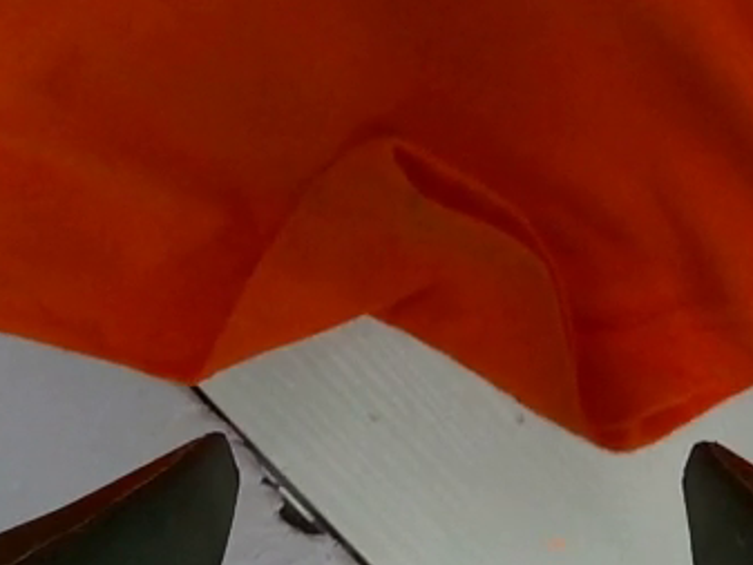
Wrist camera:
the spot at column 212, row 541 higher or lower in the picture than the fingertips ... Lower.
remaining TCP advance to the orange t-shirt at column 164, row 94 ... 2 inches.
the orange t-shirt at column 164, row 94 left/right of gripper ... Left.
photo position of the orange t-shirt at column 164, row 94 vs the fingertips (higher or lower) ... Higher.
